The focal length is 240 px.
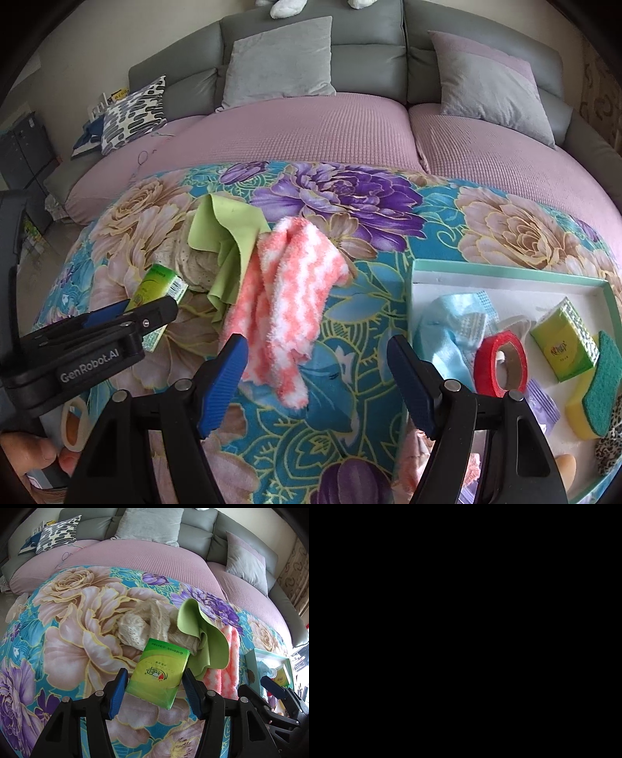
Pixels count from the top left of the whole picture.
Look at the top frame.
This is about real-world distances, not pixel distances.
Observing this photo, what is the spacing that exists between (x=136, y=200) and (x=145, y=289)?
0.305 metres

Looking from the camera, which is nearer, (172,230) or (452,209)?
(452,209)

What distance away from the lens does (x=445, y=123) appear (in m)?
0.432

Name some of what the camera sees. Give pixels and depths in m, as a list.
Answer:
- fuzzy pink-and-white towel [287, 302]: 0.147 m
- teal-rimmed tray [505, 269]: 0.153 m

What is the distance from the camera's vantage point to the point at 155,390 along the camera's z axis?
0.158 meters

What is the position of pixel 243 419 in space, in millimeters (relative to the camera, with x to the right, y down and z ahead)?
(-51, 105, 142)

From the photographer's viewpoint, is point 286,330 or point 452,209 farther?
point 452,209

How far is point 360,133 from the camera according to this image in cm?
38.8

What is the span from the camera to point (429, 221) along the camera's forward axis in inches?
9.02

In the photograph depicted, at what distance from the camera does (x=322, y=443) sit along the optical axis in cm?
13.0

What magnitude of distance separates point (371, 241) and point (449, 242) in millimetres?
80

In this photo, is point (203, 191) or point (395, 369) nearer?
point (395, 369)

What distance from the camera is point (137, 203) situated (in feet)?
1.069

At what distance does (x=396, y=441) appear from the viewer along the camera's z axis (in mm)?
124

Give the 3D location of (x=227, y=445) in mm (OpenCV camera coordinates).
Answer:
(-64, 124, 131)

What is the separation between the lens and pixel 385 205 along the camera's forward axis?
24.8 cm

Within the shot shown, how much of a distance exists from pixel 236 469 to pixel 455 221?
0.307 meters

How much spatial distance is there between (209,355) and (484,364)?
7.87 inches
